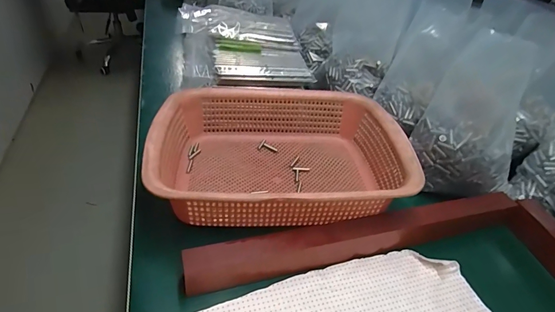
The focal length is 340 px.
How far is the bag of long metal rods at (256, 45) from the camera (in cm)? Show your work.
Opposite edges: (184, 72), (314, 76)
Real span ≈ 21.4 cm
Span in pixels = √((314 - 184)² + (76 - 72)²) = 130 px
Depth = focal length × real span / span in pixels = 340 × 21.4 / 130 = 56.0 cm
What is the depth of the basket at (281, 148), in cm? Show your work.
Opposite edges: (142, 159), (418, 159)
Real span ≈ 36.0 cm
Span in pixels = 418 - 142 = 276 px
Depth = focal length × real span / span in pixels = 340 × 36.0 / 276 = 44.3 cm
